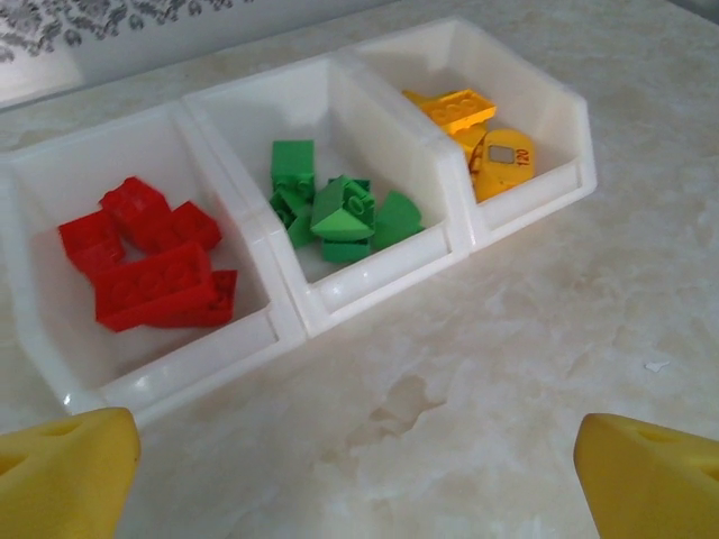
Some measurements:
Question: Is it the case that the spot at pixel (x=327, y=417) is closer to the camera than the spot at pixel (x=202, y=30)?
Answer: yep

Question: Which of the two, the spot at pixel (x=176, y=224) or the spot at pixel (x=716, y=163), is further from the camera?
Answer: spot at pixel (x=716, y=163)

Question: Who's farther from the camera here, the spot at pixel (x=402, y=332) or the spot at pixel (x=549, y=234)?
Answer: spot at pixel (x=549, y=234)

Question: Report the depth value at the spot at pixel (x=698, y=200). In cm, please. Leave out the unit.
Answer: 35.8

Question: Report the point-to-point distance between the spot at pixel (x=698, y=200) and the spot at pixel (x=716, y=163). In cm, please. Leave out the unit.
Answer: 5.7

Question: How far is the spot at pixel (x=402, y=332) from the spot at pixel (x=202, y=30), in cm? Leave out the unit.
Answer: 40.0

